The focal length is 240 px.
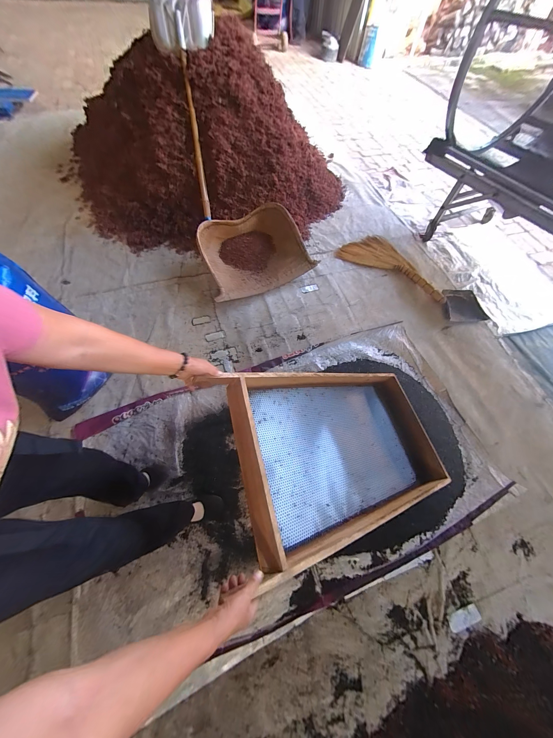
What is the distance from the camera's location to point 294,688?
2.526 ft

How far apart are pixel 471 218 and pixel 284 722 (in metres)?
2.850

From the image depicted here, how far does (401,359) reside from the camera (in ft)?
4.344

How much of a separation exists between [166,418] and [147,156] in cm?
157.7

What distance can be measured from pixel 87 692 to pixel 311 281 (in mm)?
1650

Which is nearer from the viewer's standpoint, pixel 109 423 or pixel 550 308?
pixel 109 423

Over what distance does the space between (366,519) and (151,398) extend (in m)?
1.040

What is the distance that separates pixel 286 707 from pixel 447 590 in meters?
0.674

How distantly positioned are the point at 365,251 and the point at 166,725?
2.341 metres

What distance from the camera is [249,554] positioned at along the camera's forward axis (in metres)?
0.916

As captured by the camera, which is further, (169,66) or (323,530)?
(169,66)

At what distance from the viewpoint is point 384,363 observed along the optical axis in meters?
1.307

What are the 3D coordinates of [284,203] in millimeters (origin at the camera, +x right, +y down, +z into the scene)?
(56, -1163, 1658)

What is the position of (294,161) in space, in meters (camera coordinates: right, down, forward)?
(0.125, -1.423, 1.615)

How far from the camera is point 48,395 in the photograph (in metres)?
0.971

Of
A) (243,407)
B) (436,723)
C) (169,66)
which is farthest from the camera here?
(169,66)

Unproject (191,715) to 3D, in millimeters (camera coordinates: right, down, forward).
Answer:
(-266, 1086, 739)

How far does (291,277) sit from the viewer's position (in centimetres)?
152.1

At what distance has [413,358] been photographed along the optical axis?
1.316 m

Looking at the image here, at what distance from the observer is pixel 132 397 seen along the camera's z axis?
1.169 m

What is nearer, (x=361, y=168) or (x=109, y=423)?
(x=109, y=423)

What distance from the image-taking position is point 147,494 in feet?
3.246

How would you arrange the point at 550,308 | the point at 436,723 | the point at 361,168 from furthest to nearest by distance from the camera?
the point at 361,168
the point at 550,308
the point at 436,723
